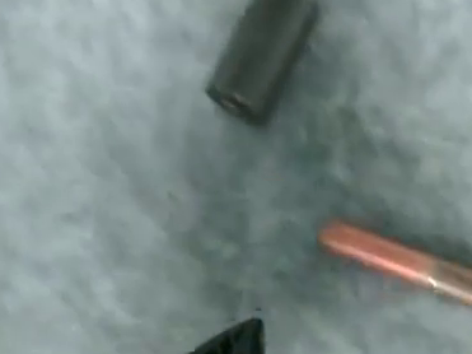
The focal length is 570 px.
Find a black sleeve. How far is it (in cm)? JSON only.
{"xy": [261, 45], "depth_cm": 14.6}
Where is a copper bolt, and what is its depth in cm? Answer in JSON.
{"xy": [462, 293], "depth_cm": 14.4}
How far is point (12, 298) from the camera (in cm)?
15.2
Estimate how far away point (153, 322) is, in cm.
15.0
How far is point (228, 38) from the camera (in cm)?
15.9
